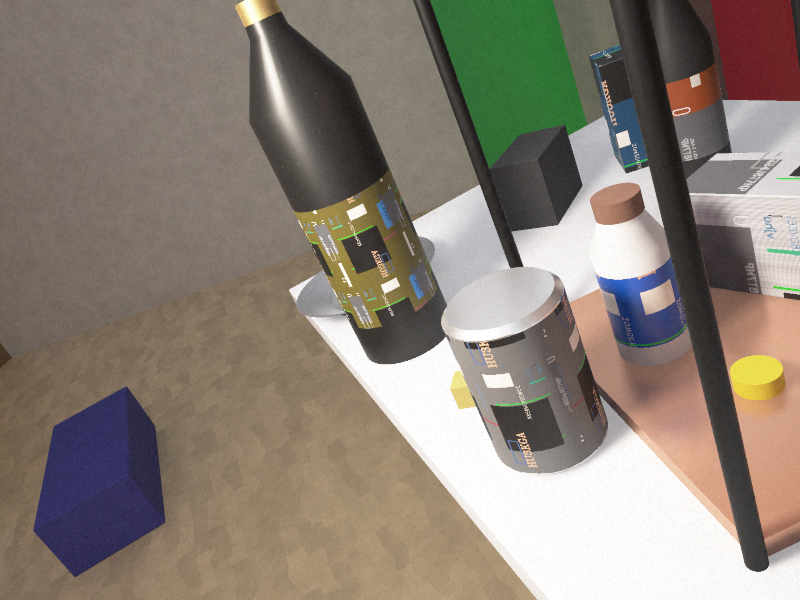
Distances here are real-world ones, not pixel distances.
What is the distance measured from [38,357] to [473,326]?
4.142 metres

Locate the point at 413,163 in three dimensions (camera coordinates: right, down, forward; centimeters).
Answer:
(6.8, -68.6, 334.5)

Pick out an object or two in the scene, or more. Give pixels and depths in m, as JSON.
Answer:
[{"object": "cap", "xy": [757, 377], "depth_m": 0.374}, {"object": "bottle", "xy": [637, 278], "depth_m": 0.404}]

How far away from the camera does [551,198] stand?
27.16 inches

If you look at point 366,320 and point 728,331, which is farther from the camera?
point 366,320

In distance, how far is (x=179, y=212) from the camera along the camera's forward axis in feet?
11.687

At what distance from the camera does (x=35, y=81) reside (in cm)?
327.9

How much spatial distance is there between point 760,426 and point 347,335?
40.1 cm

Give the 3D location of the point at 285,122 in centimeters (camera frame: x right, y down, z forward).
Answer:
(-8.5, -13.1, 49.1)

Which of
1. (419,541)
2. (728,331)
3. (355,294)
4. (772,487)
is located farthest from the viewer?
(419,541)

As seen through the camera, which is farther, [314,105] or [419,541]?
[419,541]

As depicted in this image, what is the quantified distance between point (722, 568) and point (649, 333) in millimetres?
152

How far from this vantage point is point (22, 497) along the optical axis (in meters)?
2.473

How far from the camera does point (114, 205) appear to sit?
3569mm

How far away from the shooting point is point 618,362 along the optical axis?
17.75 inches

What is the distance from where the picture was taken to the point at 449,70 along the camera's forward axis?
0.447m

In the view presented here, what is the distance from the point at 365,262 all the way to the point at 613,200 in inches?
8.42

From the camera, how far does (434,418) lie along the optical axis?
0.498 meters
